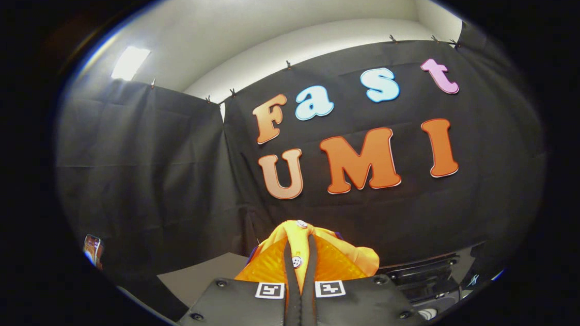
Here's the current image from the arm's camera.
<question>Give me the depth of the point at (265, 79). [centimeters]</question>
<answer>Close to 127.8 centimeters.</answer>
<question>Where along the depth axis is the point at (398, 121), counting from the camera in centimeters?</question>
<answer>68.2 centimeters or so.</answer>
<question>In three-dimensional space, how far apart are the point at (265, 79) and the point at (398, 121) in centimeters?</question>
<answer>Estimated: 111.8 centimeters.</answer>
